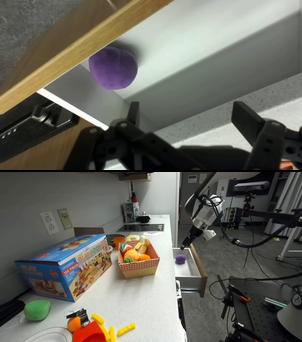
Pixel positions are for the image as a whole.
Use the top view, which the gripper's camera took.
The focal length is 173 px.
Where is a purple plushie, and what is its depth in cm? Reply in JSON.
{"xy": [112, 68], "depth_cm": 26.1}
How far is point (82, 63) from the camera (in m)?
0.32
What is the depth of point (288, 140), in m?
0.11
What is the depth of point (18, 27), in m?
0.95
